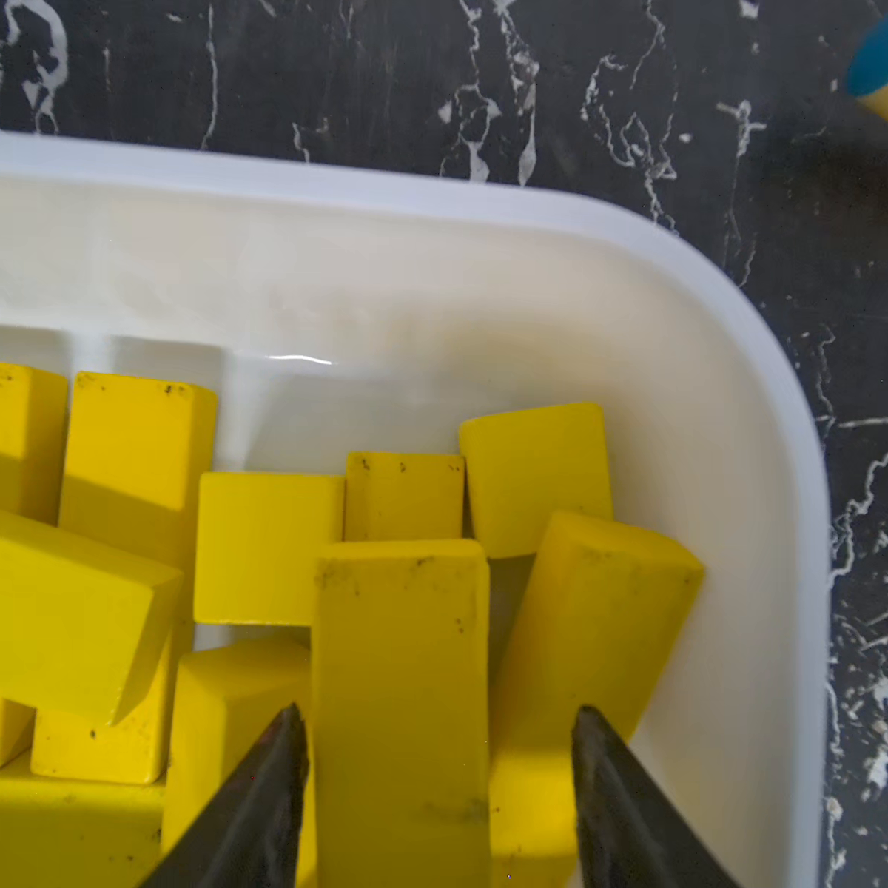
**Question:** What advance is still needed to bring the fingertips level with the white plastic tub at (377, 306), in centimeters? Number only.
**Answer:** 4.9

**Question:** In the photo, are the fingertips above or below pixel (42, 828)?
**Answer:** Above

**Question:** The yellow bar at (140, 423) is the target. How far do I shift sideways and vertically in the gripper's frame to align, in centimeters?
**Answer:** 7.4 to the left and 4.0 up

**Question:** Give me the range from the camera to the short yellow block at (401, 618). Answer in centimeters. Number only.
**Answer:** 8.5

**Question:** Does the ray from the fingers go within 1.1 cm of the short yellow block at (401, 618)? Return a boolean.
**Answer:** False

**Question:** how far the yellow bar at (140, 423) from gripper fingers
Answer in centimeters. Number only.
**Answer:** 9.6

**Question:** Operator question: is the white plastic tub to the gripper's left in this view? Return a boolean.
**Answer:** True

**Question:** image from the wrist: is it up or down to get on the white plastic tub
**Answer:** up

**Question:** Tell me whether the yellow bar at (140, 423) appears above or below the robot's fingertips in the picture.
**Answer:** Above

